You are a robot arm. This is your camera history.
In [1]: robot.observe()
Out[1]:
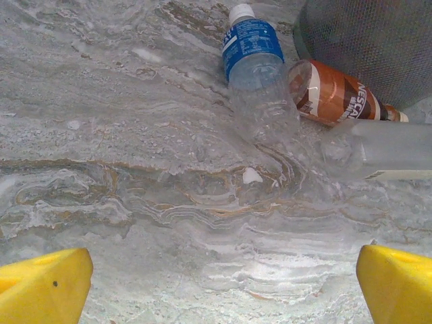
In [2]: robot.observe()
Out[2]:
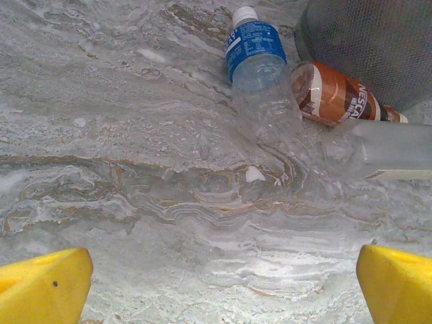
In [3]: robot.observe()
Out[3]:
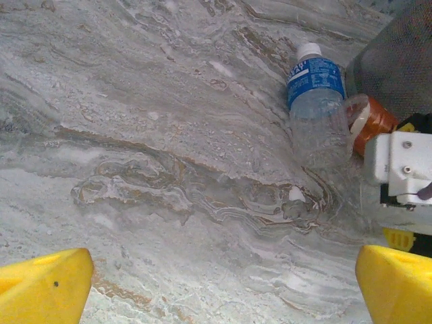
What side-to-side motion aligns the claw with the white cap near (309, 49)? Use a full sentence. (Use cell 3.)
The sideways correction needed to align the end effector with the white cap near (309, 49) is 11.1 cm right.
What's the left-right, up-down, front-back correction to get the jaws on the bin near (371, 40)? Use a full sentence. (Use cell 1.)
The three-part move needed to put the fingertips on the bin near (371, 40) is 16.1 cm right, 6.8 cm up and 24.6 cm forward.
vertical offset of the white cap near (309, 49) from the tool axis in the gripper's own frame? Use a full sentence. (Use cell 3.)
To bring the jaws onto the white cap near (309, 49) vertically in the wrist view, the gripper should travel 5.7 cm up.
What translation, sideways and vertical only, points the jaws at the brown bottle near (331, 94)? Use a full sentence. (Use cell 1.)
The alignment correction needed for the brown bottle near (331, 94) in the gripper's frame is 11.2 cm right and 1.7 cm up.
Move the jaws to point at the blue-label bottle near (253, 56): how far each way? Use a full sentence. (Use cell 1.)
The horizontal and vertical correction to target the blue-label bottle near (253, 56) is 3.0 cm right and 5.3 cm up.
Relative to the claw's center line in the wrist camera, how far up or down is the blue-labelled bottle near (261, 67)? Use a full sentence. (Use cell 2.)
According to the wrist camera, the blue-labelled bottle near (261, 67) sits relative to the claw's center line at 4.4 cm up.
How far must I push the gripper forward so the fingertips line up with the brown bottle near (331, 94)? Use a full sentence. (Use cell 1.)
Looking down the gripper's axis, the fingertips are behind the brown bottle near (331, 94) by 20.9 cm.
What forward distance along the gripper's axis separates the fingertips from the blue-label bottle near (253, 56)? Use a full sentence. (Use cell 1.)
The approach-axis offset between the TCP and the blue-label bottle near (253, 56) is 21.1 cm.
